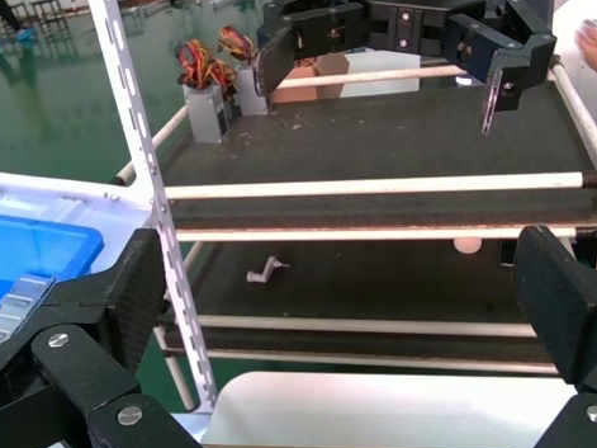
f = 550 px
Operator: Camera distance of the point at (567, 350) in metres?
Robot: About 0.13 meters.
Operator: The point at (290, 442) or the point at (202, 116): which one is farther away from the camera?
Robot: The point at (202, 116).
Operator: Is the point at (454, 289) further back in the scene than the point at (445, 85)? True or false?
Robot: False.
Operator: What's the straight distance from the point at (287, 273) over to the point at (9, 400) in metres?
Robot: About 1.51 meters.
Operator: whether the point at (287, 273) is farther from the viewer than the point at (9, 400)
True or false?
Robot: True.
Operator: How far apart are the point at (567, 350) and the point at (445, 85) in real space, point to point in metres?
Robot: About 1.75 meters.
